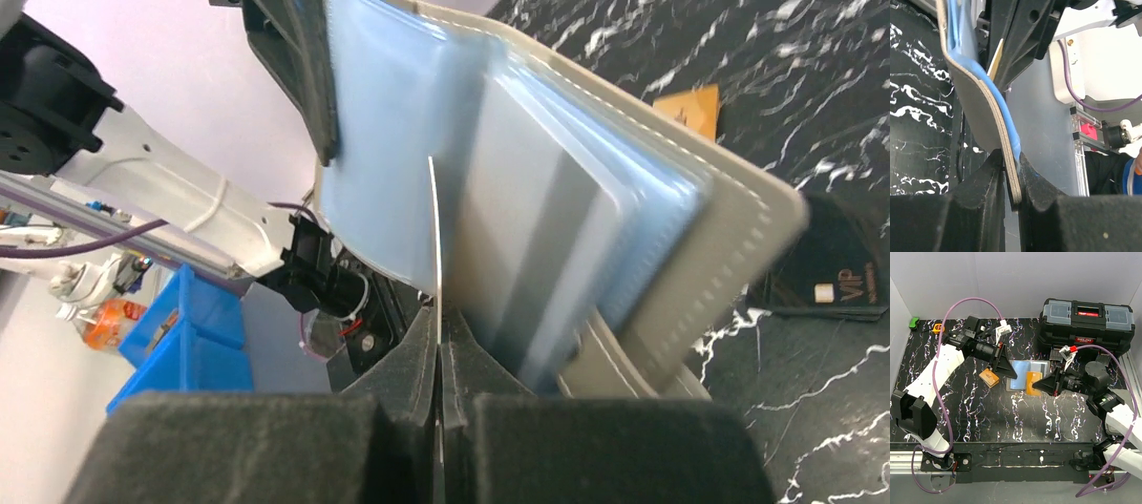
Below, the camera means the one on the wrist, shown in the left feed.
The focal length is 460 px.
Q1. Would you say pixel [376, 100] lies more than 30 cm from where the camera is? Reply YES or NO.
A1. NO

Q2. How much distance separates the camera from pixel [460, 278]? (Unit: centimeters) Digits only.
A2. 14.1

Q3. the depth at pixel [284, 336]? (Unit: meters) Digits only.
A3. 0.686

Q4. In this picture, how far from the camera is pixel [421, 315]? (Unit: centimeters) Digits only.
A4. 13.4

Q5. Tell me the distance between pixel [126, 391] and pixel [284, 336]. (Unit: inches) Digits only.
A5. 10.0

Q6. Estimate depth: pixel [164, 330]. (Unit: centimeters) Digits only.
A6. 77.1

